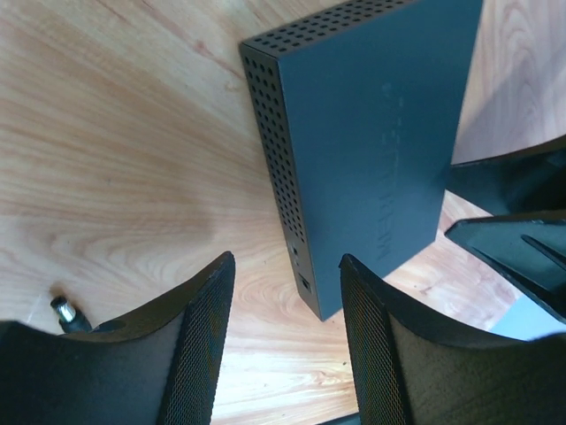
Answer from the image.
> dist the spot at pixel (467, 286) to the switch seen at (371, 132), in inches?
Around 15.2 inches
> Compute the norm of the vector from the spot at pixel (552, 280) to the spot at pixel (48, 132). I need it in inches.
Around 9.2 inches
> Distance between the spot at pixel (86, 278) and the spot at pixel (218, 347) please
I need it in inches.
Around 2.3 inches
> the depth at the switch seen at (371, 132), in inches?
Around 5.5 inches
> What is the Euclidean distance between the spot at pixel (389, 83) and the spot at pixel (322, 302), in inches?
Around 4.7 inches
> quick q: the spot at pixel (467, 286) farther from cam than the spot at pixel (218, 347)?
Yep
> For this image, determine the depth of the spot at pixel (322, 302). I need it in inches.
Around 7.6 inches
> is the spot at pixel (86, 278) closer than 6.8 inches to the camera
Yep
